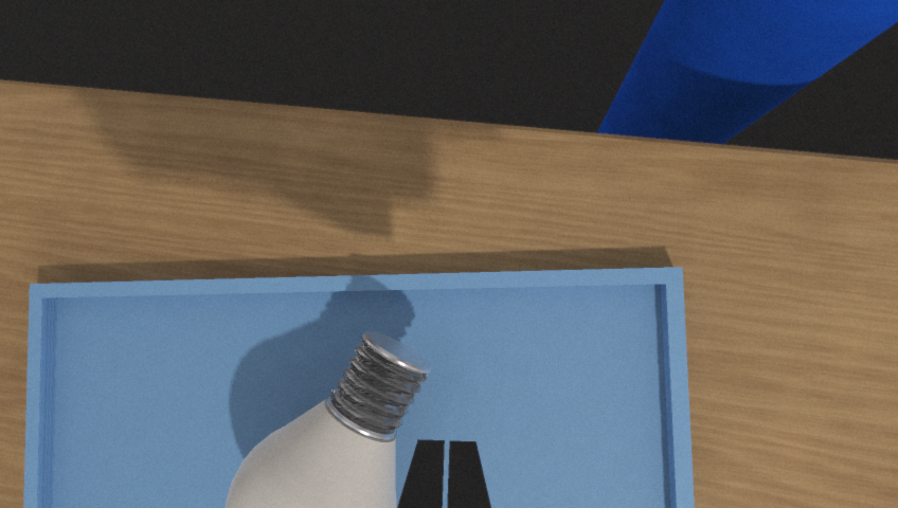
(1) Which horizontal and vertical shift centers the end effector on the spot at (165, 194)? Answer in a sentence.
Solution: To face the spot at (165, 194) head-on, the hand should translate 11.7 cm left and 3.7 cm up.
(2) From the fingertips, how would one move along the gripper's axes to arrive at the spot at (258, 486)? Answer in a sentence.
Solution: From the current fingertip position, the spot at (258, 486) is reached by moving 5.5 cm left, 3.2 cm down and 3.3 cm forward.
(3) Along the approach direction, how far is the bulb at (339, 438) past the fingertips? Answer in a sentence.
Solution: The along-axis distance from the fingertips to the bulb at (339, 438) works out to 4.2 cm.
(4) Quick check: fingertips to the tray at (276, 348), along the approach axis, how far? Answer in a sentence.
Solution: Measured along the approach axis, the fingertips are short of the tray at (276, 348) by 9.2 cm.
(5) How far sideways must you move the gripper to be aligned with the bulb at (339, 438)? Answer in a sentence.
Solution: In the left-right direction, the bulb at (339, 438) is displaced from the claw by 3.3 cm left.
